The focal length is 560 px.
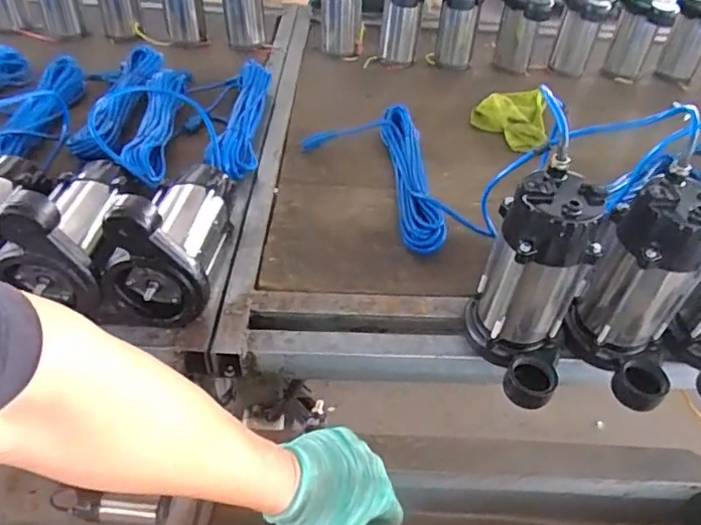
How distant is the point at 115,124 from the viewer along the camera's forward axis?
1.042m

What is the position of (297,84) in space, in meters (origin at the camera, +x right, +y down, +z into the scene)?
(-0.113, -0.383, 1.207)

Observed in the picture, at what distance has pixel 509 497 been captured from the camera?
620 mm

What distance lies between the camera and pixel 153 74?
1.095 m

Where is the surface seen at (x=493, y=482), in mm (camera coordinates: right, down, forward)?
(153, 235, 594)

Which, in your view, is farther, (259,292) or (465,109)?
(465,109)

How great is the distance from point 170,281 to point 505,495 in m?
0.456

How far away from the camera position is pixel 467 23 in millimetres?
1276

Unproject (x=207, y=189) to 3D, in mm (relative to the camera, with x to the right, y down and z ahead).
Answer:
(-196, -101, 775)

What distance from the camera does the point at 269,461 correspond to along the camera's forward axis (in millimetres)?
451

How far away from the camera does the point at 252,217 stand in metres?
0.874

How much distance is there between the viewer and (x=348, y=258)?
2.666 feet

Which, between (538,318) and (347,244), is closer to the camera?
(538,318)

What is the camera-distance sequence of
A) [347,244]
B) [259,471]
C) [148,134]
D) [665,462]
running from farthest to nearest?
1. [148,134]
2. [347,244]
3. [665,462]
4. [259,471]

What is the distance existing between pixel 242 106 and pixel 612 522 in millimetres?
887

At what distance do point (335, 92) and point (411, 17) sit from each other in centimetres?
23.5

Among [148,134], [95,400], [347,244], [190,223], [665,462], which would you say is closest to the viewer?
[95,400]

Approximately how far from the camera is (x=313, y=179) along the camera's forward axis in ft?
3.163

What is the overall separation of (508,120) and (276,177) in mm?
468

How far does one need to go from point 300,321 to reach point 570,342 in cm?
34.5

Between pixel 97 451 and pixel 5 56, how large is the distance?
1.139m

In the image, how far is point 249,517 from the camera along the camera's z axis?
585 millimetres

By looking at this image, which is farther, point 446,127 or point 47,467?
point 446,127
